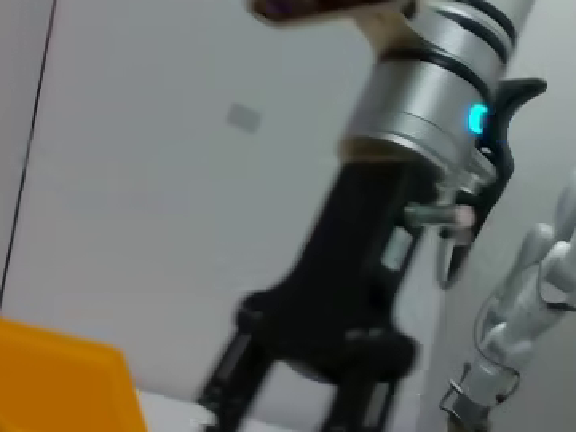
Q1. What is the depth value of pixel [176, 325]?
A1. Depth: 899 millimetres.

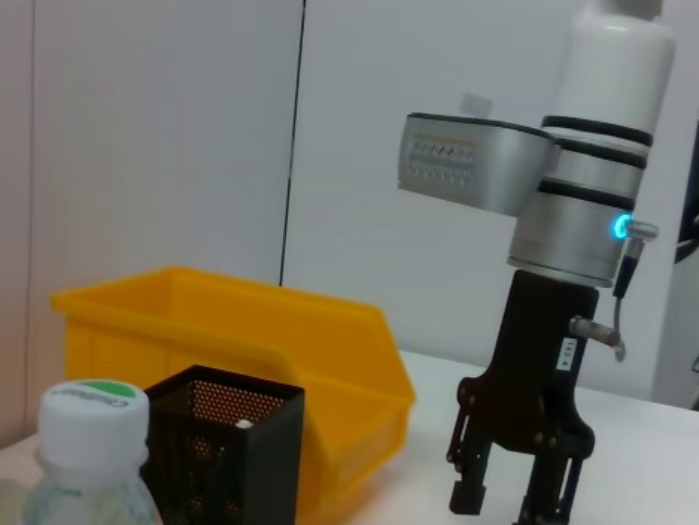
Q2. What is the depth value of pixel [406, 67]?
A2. Depth: 953 millimetres.

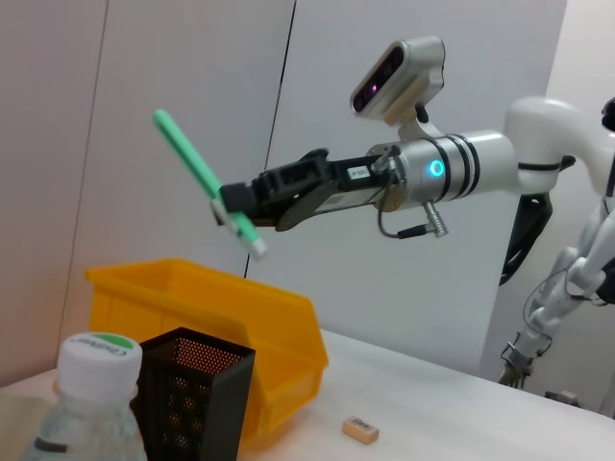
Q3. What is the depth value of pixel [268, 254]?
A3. Depth: 990 millimetres.

